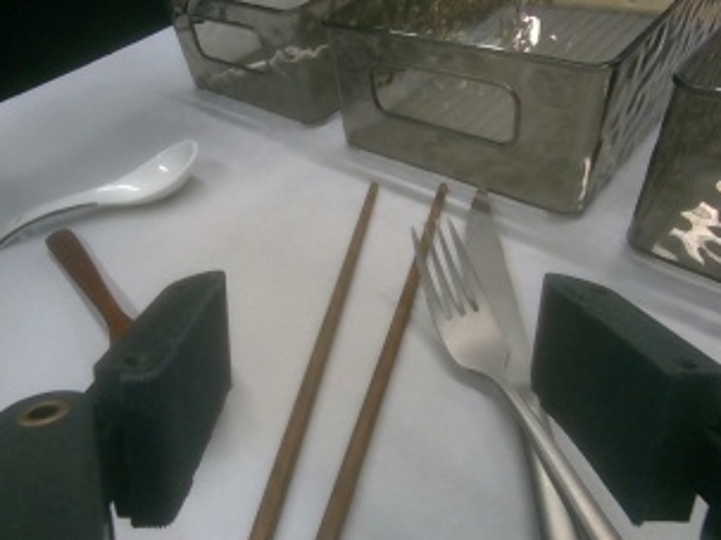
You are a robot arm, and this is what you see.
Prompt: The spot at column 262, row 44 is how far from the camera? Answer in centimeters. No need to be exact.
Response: 33 centimeters

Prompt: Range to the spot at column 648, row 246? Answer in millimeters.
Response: 223 millimeters

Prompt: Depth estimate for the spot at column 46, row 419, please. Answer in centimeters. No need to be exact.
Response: 6 centimeters

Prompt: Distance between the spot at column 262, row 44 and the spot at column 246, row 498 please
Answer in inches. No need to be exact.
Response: 11 inches

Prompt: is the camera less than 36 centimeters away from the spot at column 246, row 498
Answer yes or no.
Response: yes

